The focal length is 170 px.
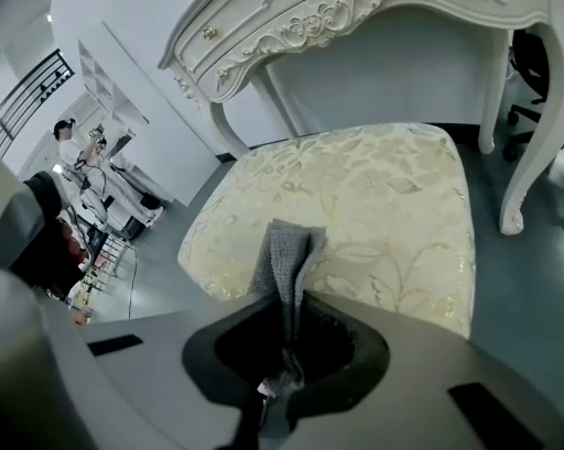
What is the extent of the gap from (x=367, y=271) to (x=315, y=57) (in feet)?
2.656

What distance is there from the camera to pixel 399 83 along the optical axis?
1.347 feet

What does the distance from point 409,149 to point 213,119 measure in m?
0.594

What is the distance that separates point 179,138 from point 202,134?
0.696 ft

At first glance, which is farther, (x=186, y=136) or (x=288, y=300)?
(x=186, y=136)

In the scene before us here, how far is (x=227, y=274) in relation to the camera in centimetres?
15.5

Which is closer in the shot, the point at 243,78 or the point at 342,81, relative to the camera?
the point at 243,78

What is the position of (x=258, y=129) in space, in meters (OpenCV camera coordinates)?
(-0.168, -0.637, 1.004)

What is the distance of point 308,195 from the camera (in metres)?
0.150

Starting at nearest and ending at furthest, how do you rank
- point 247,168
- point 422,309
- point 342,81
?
point 422,309
point 247,168
point 342,81

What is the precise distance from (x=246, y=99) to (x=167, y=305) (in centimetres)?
141.0

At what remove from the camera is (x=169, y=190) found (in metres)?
1.315

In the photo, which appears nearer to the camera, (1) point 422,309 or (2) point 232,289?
(1) point 422,309

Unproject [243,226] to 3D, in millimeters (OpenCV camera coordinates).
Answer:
(-40, 1, 176)

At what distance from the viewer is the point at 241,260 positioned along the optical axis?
0.503 feet

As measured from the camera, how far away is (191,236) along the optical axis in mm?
233

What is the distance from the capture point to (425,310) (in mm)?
65

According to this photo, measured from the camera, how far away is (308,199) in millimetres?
147

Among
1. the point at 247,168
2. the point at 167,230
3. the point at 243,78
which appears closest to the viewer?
the point at 247,168

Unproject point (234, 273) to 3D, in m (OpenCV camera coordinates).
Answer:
(-0.044, 0.045, 0.151)

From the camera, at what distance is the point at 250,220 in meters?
0.175

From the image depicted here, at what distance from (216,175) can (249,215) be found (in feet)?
4.983
